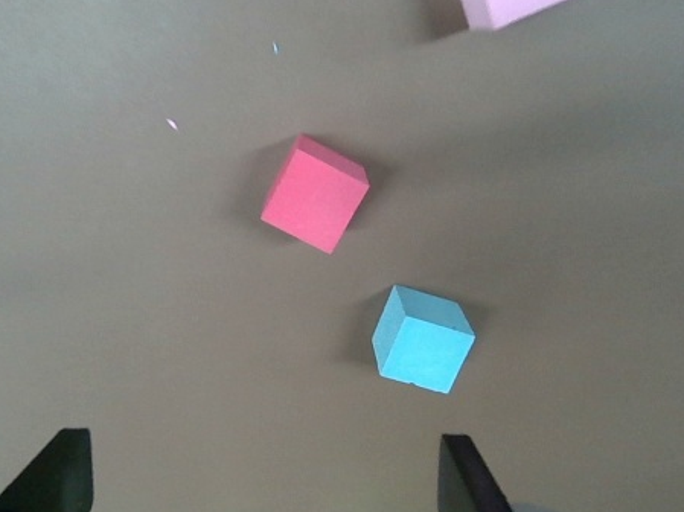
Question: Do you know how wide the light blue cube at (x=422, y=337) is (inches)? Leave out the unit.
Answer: 3.1

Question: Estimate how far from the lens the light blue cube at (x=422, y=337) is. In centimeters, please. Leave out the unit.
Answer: 47.9

